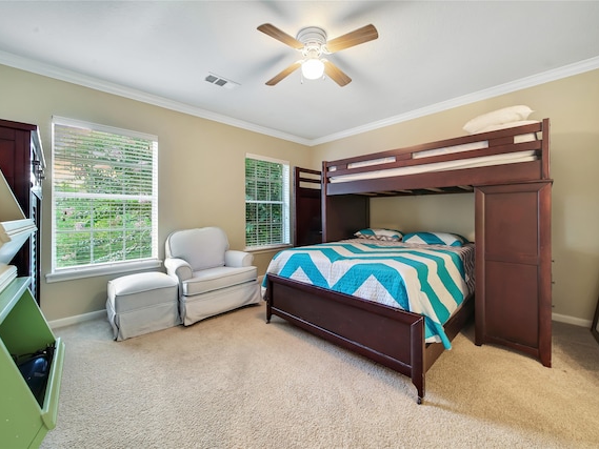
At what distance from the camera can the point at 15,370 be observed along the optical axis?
0.68 meters

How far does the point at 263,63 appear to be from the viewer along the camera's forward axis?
8.04ft

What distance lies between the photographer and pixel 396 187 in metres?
2.69

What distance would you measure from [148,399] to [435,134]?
158 inches

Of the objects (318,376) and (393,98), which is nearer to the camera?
(318,376)

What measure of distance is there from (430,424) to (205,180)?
135 inches

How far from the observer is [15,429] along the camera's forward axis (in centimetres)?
68

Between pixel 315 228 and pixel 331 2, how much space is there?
10.2 feet

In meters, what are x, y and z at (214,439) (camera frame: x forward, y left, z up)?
(1.33, 0.44, -1.10)

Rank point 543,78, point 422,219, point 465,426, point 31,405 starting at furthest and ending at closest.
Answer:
point 422,219
point 543,78
point 465,426
point 31,405

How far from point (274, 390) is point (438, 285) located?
54.2 inches

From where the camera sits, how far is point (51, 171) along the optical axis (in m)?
2.54

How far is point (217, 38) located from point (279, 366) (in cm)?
263

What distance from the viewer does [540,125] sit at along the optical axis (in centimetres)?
195

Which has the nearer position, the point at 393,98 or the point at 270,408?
the point at 270,408

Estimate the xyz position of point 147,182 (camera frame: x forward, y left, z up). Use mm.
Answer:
(3141, 1828, 509)

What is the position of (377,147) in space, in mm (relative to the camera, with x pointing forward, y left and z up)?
(4045, -1229, 1205)

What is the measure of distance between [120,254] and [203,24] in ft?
8.21

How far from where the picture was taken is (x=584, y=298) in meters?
2.49

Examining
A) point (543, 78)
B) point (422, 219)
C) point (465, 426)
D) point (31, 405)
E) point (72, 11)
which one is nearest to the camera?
point (31, 405)

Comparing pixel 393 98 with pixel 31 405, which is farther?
pixel 393 98

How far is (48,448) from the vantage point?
4.16 feet

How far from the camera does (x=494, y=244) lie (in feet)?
7.05
